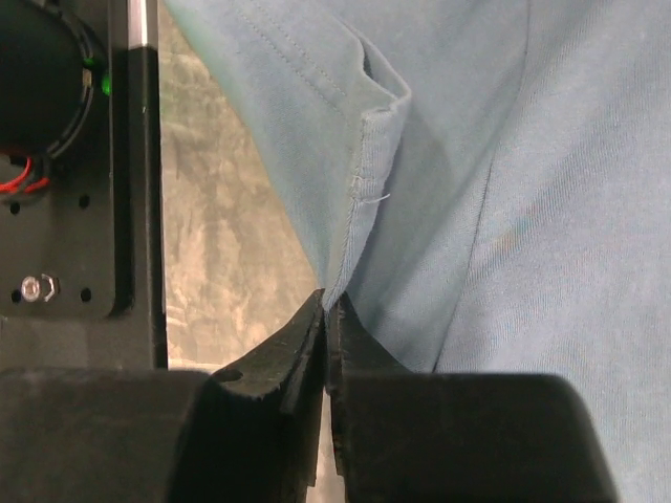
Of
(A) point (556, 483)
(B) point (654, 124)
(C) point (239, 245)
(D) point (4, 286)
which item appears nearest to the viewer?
(A) point (556, 483)

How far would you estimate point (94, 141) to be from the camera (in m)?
0.17

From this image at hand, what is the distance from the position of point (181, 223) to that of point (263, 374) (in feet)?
0.39

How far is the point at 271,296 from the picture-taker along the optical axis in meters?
0.16

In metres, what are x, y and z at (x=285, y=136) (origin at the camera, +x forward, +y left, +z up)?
(0.161, 0.023, 0.044)

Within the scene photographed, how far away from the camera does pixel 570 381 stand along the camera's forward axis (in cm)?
13.1

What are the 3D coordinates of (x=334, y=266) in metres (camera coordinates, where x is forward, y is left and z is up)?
(0.149, 0.003, -0.006)

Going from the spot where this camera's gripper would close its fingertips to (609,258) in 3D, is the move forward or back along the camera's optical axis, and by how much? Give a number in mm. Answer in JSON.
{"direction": "back", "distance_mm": 18}

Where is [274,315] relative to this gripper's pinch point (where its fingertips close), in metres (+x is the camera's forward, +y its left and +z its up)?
(0.012, 0.022, -0.008)

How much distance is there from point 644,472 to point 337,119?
0.15 metres

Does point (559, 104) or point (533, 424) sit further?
point (559, 104)

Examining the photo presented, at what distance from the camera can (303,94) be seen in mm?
160

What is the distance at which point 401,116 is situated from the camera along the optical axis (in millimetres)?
149

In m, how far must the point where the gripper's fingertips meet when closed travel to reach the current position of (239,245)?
0.04

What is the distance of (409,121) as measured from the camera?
5.89 inches

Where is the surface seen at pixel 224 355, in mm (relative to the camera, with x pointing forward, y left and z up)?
(167, 48, -43)

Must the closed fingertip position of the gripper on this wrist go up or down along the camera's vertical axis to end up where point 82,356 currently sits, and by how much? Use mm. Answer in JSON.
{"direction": "down", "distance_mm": 30}

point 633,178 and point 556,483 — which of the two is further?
point 633,178

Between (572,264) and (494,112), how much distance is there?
58mm

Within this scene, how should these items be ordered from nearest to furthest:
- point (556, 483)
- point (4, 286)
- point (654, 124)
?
point (556, 483)
point (654, 124)
point (4, 286)

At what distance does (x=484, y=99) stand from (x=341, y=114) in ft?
0.17

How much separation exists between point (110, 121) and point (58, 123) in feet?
0.06

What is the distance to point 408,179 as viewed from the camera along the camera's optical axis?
0.15 meters

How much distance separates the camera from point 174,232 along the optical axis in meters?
0.17

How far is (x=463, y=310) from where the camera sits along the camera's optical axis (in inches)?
5.57

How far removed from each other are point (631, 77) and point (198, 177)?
161 mm

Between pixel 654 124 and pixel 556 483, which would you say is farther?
pixel 654 124
